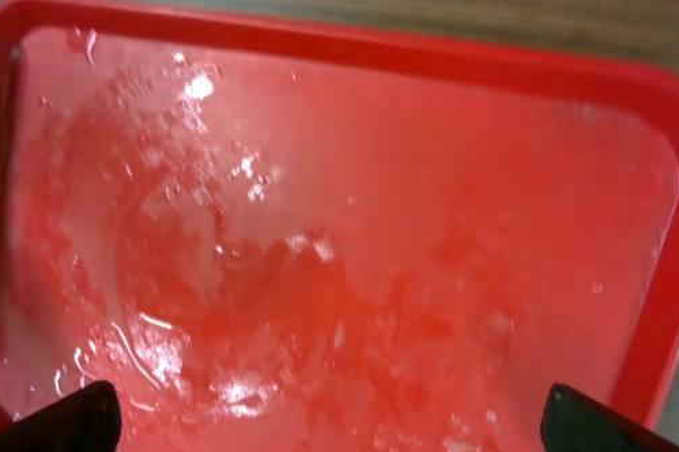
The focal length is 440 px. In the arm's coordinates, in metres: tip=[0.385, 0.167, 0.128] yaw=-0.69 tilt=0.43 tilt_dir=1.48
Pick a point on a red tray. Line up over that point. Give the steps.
Red tray: at (329, 229)
Where the gripper would land: (398, 292)
Error right in the image ≈ -0.035 m
Error up in the image ≈ 0.030 m
Image right, in the arm's axes = (cos(yaw), sin(yaw)) = (cos(-0.69), sin(-0.69)) = (0.771, -0.637)
Image up, in the arm's axes = (-sin(yaw), cos(yaw)) = (0.637, 0.771)
Move = error right × image right + error up × image up = -0.035 × (0.771, -0.637) + 0.030 × (0.637, 0.771) = (-0.008, 0.045) m
Target = tip + move = (0.385, 0.167) + (-0.008, 0.045) = (0.377, 0.212) m
Distance to move = √((-0.008)² + 0.045²) = 0.046 m
Lined up to begin with (within 0.02 m)? 0.046 ≥ 0.02, so no
